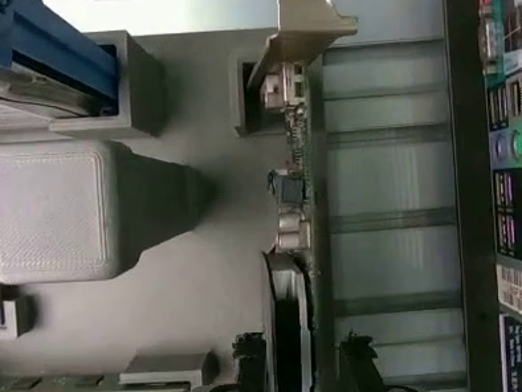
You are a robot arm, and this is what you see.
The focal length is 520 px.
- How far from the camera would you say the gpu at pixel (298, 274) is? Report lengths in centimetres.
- approx. 16.9 centimetres
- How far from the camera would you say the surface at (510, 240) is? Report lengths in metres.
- approx. 0.210 metres
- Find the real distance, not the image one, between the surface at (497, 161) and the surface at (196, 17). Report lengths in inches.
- approx. 5.9 inches
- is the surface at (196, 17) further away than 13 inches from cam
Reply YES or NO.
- NO
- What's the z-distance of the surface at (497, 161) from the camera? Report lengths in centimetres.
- approx. 21.6 centimetres
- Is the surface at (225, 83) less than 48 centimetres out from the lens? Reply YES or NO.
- YES
